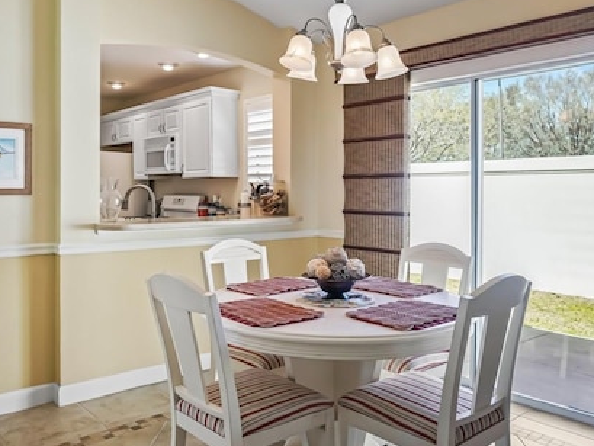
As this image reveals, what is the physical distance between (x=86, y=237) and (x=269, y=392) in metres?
1.67

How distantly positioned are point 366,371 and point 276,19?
9.13ft

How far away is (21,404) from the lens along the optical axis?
10.1ft

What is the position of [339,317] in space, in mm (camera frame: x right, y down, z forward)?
(158, 363, 2180)

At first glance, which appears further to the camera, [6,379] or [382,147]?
[382,147]

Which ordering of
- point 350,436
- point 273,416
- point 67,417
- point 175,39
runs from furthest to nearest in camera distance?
point 175,39 > point 67,417 > point 350,436 > point 273,416

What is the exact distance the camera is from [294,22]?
407cm

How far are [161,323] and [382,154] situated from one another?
2.23 metres

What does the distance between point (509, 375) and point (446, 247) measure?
0.95 m

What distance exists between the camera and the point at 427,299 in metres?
2.52

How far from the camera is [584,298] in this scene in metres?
3.18

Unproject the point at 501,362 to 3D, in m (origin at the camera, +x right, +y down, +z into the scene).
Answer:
(0.75, 0.51, 2.13)

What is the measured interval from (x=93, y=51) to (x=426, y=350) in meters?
2.52

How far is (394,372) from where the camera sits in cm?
269

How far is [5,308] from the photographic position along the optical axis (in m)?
3.00

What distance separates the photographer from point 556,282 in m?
3.26

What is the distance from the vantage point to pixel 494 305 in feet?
6.16

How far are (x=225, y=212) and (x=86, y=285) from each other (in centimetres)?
211

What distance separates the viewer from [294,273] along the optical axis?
434 centimetres

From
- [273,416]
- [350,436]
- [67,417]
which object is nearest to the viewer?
[273,416]

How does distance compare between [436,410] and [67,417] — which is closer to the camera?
[436,410]

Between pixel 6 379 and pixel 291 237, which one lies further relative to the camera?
pixel 291 237

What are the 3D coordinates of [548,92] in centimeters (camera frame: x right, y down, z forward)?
(141, -74, 320)
